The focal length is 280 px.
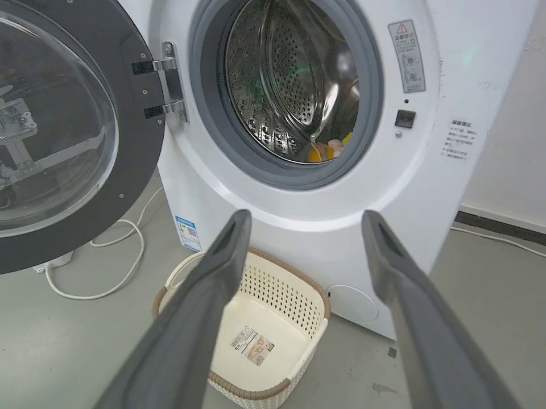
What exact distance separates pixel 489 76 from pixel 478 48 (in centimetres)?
3.1

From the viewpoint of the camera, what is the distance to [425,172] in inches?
13.68

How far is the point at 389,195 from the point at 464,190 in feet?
0.32

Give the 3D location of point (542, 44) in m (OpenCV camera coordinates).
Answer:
(0.626, -0.376, 0.561)

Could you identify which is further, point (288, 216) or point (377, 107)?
point (288, 216)

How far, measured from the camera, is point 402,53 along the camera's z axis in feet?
1.02

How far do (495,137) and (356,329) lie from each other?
645mm

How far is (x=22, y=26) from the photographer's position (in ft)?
1.08

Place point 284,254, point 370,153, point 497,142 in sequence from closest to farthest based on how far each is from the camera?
point 370,153
point 284,254
point 497,142

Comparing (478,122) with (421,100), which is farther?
(421,100)

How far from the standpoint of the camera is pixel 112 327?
65.7 centimetres

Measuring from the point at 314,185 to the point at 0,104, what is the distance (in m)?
0.43

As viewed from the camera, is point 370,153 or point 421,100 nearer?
point 421,100

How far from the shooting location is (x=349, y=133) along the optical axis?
76.3cm

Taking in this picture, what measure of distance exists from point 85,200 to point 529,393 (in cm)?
85.7

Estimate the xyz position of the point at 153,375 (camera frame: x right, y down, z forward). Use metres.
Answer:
(-0.023, 0.034, 0.056)

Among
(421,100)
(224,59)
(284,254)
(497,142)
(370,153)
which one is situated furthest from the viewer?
(497,142)

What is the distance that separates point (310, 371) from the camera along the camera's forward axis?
55.6cm

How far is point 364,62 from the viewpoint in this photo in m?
0.33

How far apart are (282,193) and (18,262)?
437 mm

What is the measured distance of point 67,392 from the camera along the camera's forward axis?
548 millimetres

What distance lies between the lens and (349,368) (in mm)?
552

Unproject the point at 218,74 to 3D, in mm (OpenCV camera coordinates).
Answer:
(-101, -242, 525)
